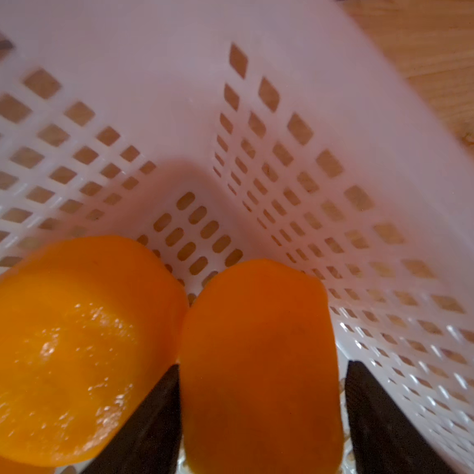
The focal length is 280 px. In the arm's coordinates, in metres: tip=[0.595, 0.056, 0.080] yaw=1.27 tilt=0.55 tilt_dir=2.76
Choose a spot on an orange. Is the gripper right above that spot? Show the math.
Orange: pixel (65, 340)
Going straight down, the gripper lands at: (265, 332)
Gap right in the image: about -0.067 m
Gap up in the image: about 0.013 m, ignoring height (the point only appears below the landing spot because of the viewpoint)
Image right, in the arm's axes = (cos(yaw), sin(yaw)) = (cos(1.27), sin(1.27)) = (0.296, 0.955)
Image up, in the arm's axes = (-sin(yaw), cos(yaw)) = (-0.955, 0.296)
Move = gap right * image right + gap up * image up = -0.067 * (0.296, 0.955) + 0.013 * (-0.955, 0.296) = (-0.032, -0.060) m
Goal = tip + move = (0.595, 0.056) + (-0.032, -0.060) = (0.563, -0.004) m
Length of the move = sqrt((-0.032)^2 + (-0.060)^2) = 0.068 m
Lined up (within 0.02 m)? 0.068 >= 0.02, so no
